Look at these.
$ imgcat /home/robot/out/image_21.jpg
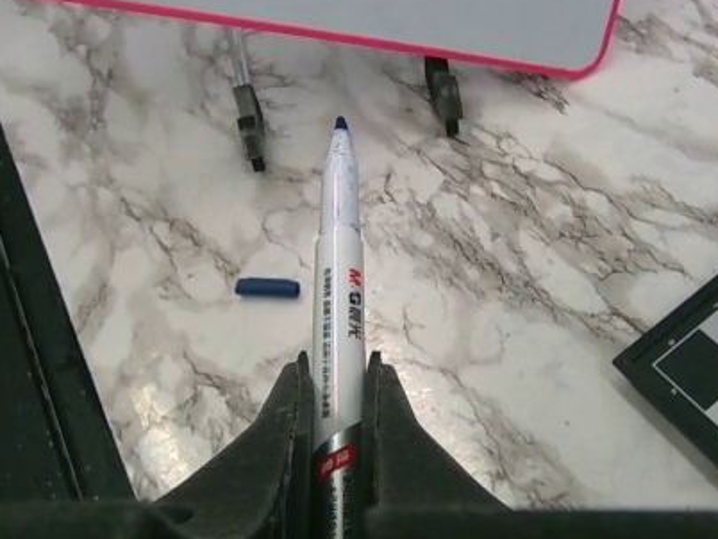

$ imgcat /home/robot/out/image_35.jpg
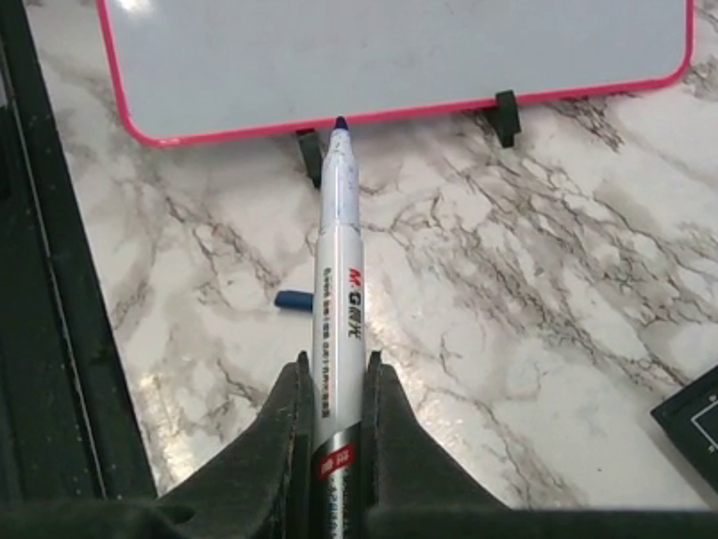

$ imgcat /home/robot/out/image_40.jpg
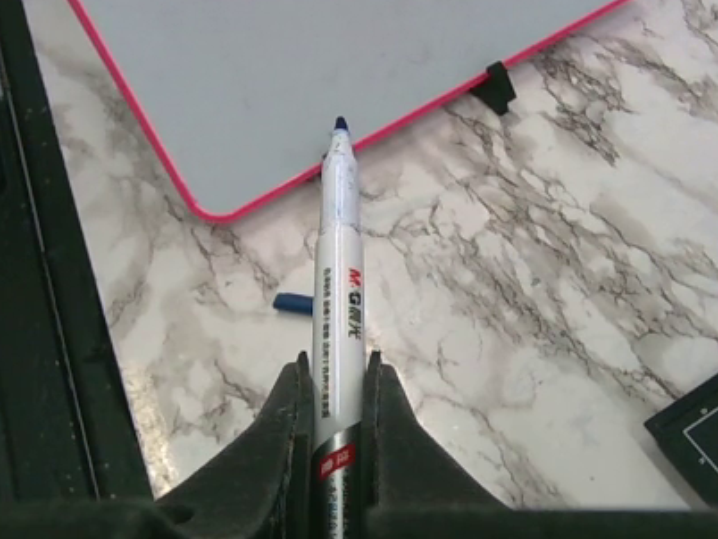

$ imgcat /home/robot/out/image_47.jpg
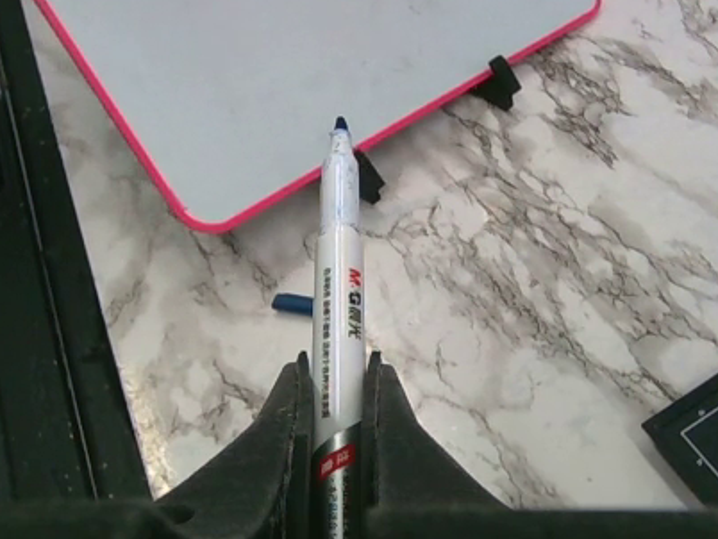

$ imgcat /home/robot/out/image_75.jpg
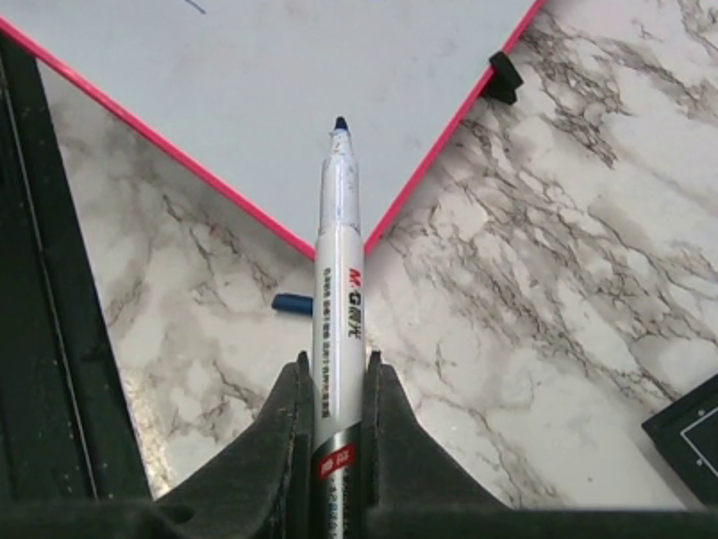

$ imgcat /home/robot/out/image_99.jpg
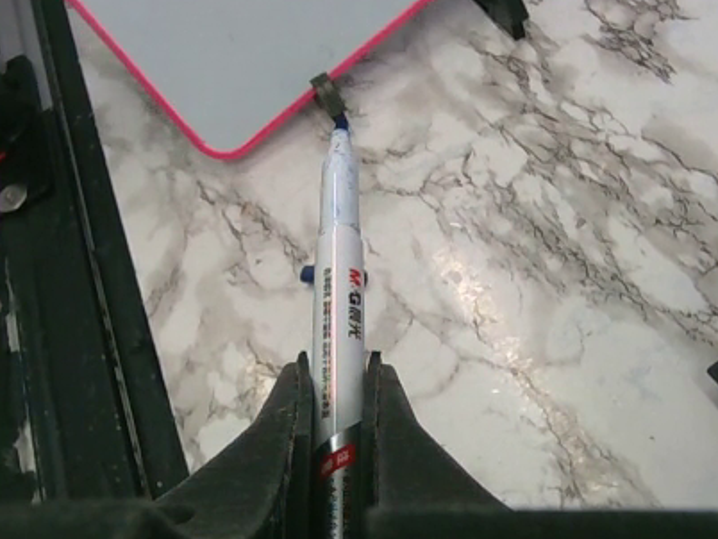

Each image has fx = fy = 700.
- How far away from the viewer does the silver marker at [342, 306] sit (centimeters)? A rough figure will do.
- 13 cm.
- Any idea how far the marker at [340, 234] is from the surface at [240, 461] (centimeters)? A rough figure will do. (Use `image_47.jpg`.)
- The distance is about 6 cm.
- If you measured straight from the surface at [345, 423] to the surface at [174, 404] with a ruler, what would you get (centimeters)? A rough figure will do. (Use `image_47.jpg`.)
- Just about 36 cm.
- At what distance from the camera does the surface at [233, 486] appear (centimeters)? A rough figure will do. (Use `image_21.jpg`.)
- Roughly 8 cm from the viewpoint.
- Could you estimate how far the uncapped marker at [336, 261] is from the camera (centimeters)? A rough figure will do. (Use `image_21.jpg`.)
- Close to 14 cm.
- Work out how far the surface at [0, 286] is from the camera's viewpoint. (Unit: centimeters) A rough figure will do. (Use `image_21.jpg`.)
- Around 51 cm.
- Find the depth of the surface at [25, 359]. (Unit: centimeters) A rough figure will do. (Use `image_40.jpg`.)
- Roughly 47 cm.
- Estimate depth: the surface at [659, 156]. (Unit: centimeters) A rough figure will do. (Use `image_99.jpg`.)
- Close to 42 cm.
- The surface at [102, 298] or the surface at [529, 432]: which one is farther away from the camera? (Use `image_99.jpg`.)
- The more distant is the surface at [102, 298].
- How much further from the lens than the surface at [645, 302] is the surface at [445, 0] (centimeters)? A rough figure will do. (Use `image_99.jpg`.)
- Around 17 cm deeper.
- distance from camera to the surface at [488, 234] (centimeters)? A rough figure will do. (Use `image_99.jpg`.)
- Somewhere near 43 cm.
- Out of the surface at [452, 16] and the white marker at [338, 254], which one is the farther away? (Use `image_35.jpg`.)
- The more distant is the surface at [452, 16].
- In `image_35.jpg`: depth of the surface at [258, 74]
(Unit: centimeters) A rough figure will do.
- Roughly 49 cm.
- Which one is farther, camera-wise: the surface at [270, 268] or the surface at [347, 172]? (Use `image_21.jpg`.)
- My answer is the surface at [270, 268].
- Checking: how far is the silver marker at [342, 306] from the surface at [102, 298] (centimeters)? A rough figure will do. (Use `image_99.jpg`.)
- About 42 cm.
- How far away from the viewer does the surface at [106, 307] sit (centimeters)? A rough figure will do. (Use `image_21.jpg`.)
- Roughly 49 cm.
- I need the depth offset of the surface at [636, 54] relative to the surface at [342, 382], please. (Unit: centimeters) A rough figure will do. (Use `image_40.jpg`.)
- About 45 cm.
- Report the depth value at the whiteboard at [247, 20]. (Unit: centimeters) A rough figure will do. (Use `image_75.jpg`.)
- Roughly 48 cm.
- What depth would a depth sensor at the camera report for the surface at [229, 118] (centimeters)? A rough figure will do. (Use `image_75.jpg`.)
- About 46 cm.
